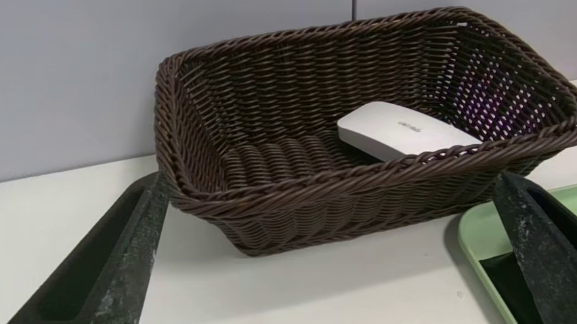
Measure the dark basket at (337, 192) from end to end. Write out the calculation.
Physical size ≈ 29.4 cm
Endpoints: (159, 165), (569, 82)
Apparent size = √((569 - 159)² + (165 - 82)²) = 418 px
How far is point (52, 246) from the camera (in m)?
0.379
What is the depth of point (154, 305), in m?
0.328
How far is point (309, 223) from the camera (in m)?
0.314
